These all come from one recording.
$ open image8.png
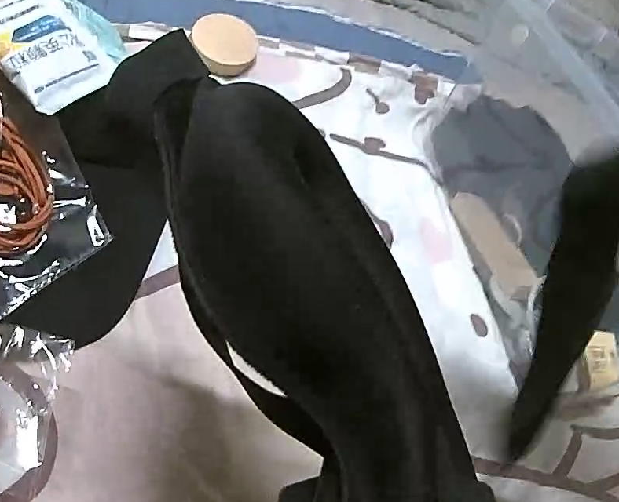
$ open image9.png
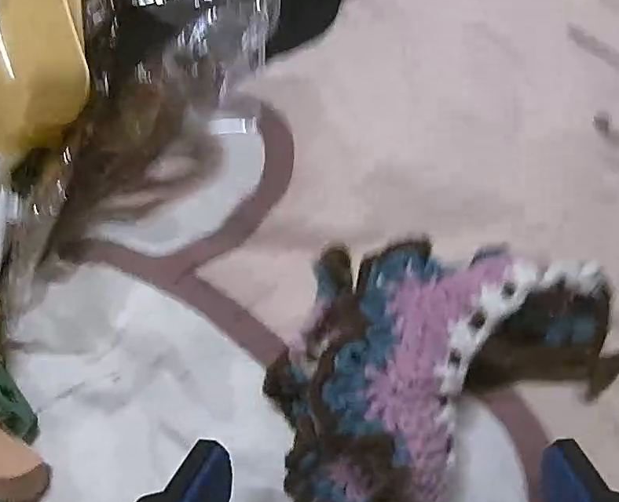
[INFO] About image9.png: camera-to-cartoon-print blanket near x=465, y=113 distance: 18 centimetres
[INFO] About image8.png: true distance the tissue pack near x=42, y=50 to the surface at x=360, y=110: 33 centimetres
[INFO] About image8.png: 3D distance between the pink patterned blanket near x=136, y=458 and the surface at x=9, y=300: 10 centimetres
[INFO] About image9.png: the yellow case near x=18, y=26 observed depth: 16 centimetres
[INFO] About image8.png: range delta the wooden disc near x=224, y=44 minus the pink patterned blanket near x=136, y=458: 19 centimetres
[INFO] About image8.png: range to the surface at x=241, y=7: 51 centimetres
